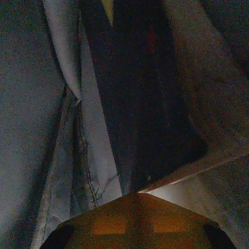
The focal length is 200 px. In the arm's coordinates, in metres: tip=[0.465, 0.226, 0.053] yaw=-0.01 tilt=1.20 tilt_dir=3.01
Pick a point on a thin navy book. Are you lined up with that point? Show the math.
Thin navy book: pixel (147, 104)
Spot straight below the gripper: (198, 186)
Error right in the picture ~ -0.047 m
Error up in the picture ~ 0.035 m
Picture right, in the arm's axes = (cos(yaw), sin(yaw)) = (cos(-0.01), sin(-0.01)) = (1.000, -0.010)
Picture up, in the arm's axes = (-sin(yaw), cos(yaw)) = (0.010, 1.000)
Move = error right * picture right + error up * picture up = -0.047 * (1.000, -0.010) + 0.035 * (0.010, 1.000) = (-0.047, 0.035) m
Target = tip + move = (0.465, 0.226) + (-0.047, 0.035) = (0.418, 0.261) m
Distance to move = sqrt((-0.047)**2 + 0.035**2) = 0.059 m
Lined up (within 0.02 m)? 0.059 >= 0.02, so no
